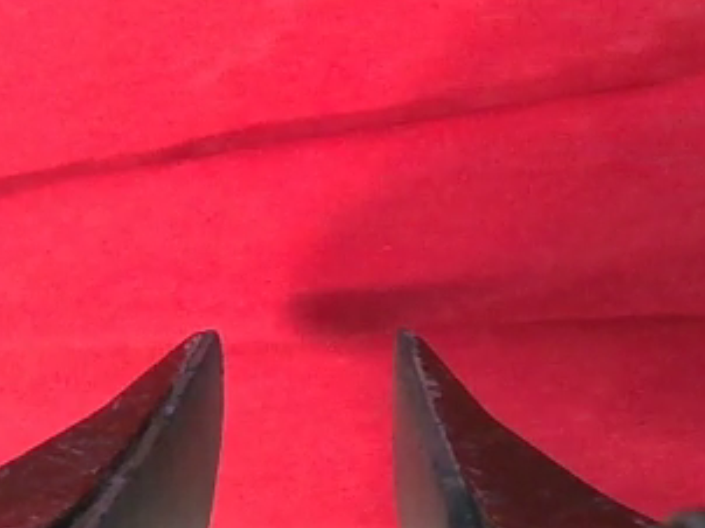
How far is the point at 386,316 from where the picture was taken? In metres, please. 0.175m
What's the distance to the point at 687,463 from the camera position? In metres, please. 0.165m
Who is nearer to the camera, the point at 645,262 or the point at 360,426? The point at 645,262
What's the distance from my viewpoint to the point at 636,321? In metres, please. 0.161m
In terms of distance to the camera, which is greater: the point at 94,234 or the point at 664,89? The point at 94,234
